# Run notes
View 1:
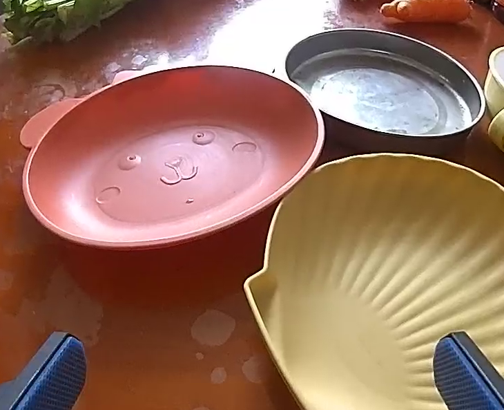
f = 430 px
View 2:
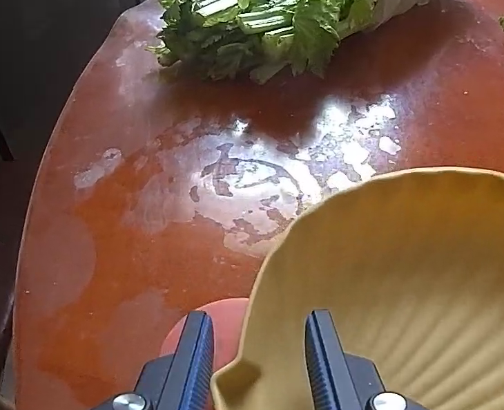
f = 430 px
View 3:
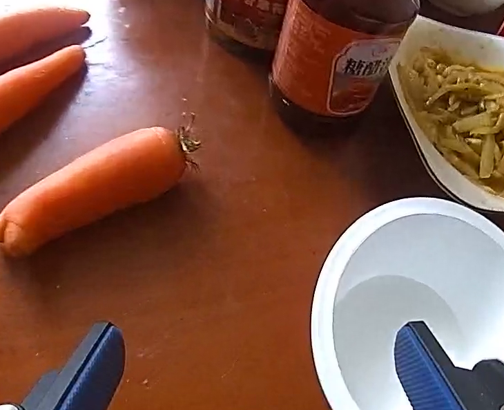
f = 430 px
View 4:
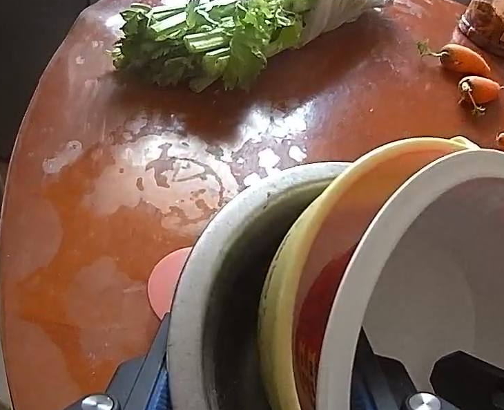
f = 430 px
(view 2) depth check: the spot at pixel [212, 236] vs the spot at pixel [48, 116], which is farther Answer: the spot at pixel [48, 116]
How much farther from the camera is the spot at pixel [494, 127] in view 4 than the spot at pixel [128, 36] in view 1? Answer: 5.8 centimeters
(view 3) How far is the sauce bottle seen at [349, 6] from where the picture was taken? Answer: 17.0 centimeters
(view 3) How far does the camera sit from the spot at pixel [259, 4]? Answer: 23.1 centimeters
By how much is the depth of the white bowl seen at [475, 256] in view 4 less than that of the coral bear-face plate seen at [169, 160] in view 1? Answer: 10.1 centimeters
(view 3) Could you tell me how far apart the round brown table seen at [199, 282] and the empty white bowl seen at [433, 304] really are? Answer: 11.5 centimeters
